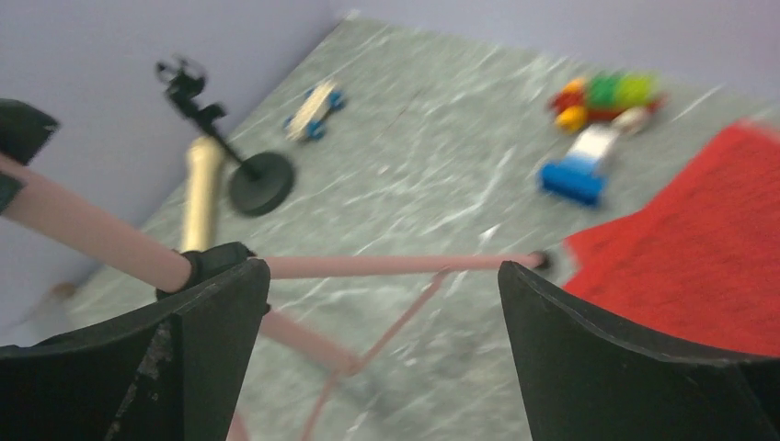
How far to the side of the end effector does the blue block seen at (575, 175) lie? 7.6 in to the right, roughly.
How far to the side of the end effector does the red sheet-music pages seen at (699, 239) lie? 11.5 in to the right, roughly.
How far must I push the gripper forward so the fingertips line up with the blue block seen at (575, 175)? It's 8.8 in.
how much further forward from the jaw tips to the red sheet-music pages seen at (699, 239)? 5.8 in or so.
